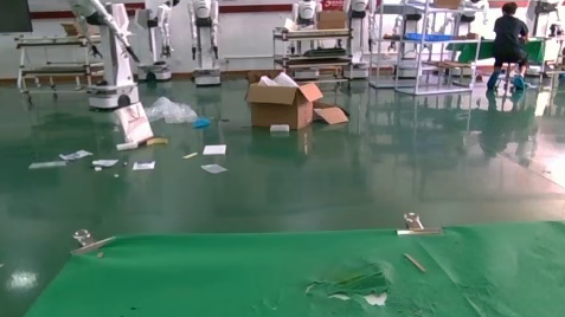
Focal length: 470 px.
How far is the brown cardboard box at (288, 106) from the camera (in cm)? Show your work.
Real size ≈ 59.7 cm
Edges: (250, 106), (312, 106)
Size in pixels = 312 - 250 = 62 px
Distance = focal length · real size / size in pixels = 470 · 59.7 / 62 = 452.6 cm
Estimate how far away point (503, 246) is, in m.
0.770
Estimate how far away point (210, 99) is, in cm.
566.7
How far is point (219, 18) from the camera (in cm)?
631.9
